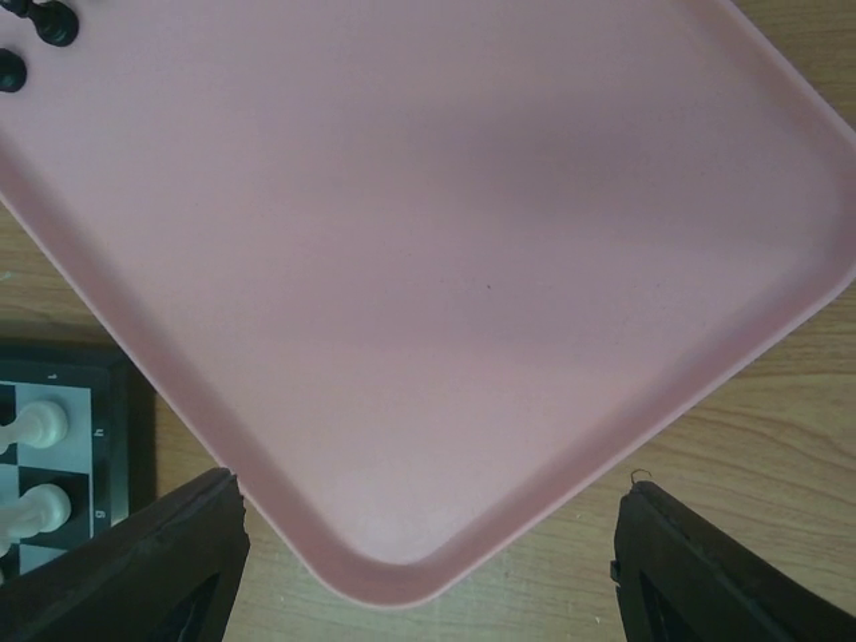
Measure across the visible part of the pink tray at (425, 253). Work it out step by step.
True size ≈ 24.5 cm
Edge pixels: (88, 302), (825, 302)
Size in pixels = 825 - 88 = 737 px
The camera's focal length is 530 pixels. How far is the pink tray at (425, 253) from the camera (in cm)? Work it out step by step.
Depth = focal length * true size / size in pixels = 530 * 24.5 / 737 = 17.6 cm
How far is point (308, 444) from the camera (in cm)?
19.6
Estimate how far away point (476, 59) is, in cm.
17.4
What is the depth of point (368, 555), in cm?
19.5
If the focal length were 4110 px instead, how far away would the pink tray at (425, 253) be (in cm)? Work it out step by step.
Depth = focal length * true size / size in pixels = 4110 * 24.5 / 737 = 136.6 cm
